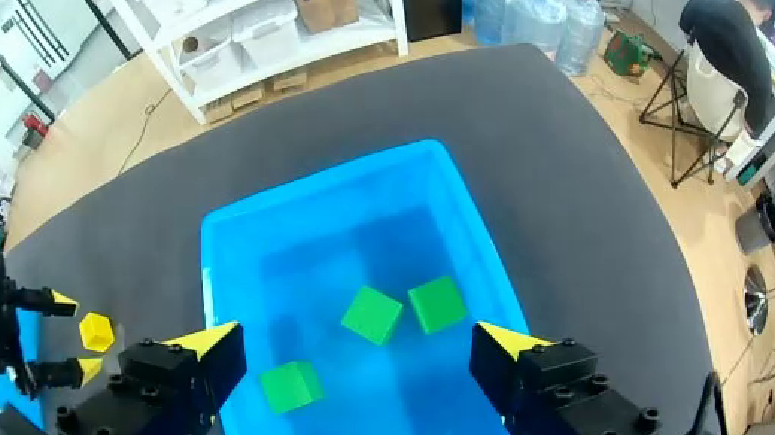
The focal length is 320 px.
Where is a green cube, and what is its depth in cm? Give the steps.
Location: (374, 313)
Edges: (352, 304), (395, 327)
Size in the image = √((395 - 352)² + (327 - 304)²) = 49 px
Physical size ≈ 3.1 cm
Depth = focal length · physical size / size in the image = 320 · 3.1 / 49 = 20.2 cm
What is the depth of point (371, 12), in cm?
138.9
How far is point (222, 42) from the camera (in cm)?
111.8
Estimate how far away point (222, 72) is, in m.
1.245
